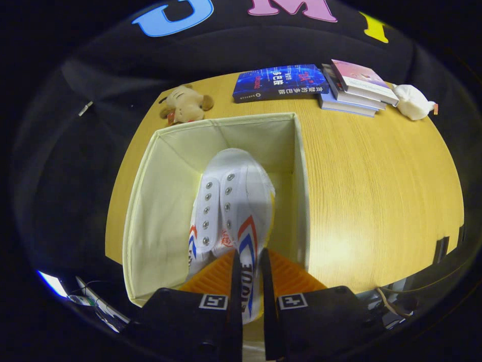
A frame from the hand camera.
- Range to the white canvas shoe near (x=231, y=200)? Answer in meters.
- 0.141 m
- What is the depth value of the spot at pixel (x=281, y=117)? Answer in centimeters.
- 16.1 cm
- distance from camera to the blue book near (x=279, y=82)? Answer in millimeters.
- 370 mm
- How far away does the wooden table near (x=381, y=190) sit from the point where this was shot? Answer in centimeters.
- 24.8 cm
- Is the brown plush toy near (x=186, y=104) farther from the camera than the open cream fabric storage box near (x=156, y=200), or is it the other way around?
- the brown plush toy
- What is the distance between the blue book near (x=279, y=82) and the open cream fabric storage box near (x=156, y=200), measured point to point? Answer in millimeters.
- 435 mm
